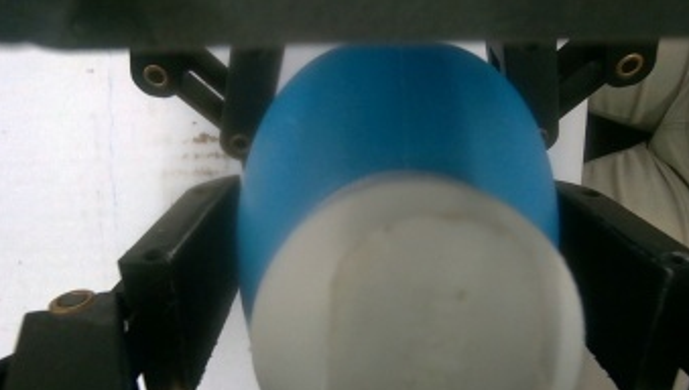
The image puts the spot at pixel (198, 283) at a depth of 3.7 inches.
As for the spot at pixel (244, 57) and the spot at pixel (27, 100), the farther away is the spot at pixel (27, 100).
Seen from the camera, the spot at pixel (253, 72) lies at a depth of 3.1 inches.
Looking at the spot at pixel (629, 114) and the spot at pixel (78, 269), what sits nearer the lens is the spot at pixel (78, 269).
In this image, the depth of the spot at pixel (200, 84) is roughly 3.4 inches.
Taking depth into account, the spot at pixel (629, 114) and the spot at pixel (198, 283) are 18.5 inches apart.
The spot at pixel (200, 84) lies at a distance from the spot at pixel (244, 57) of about 0.5 inches.
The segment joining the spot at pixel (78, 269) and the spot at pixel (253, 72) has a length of 11.0 inches.
